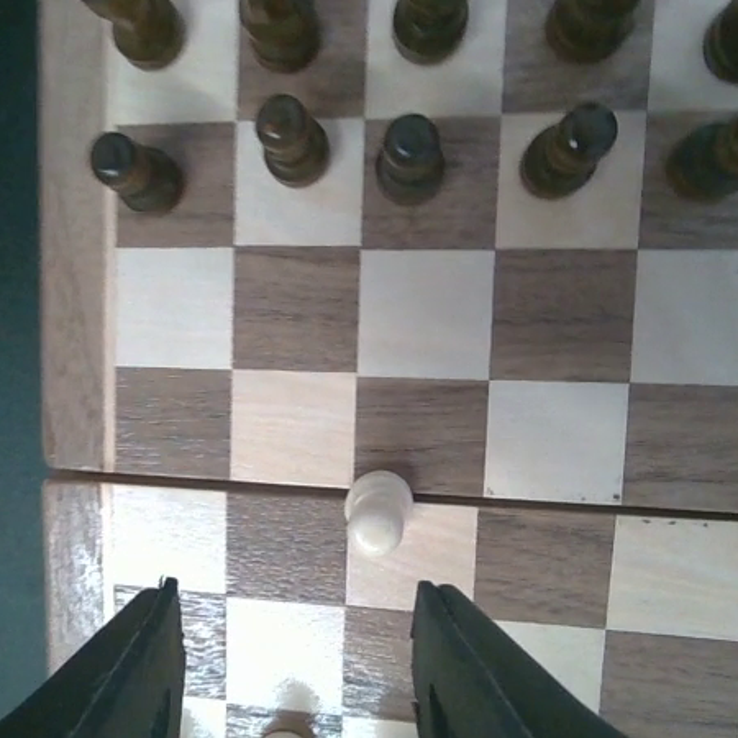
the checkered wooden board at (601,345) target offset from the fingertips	Right 2.7 in; up 0.7 in; forward 2.5 in
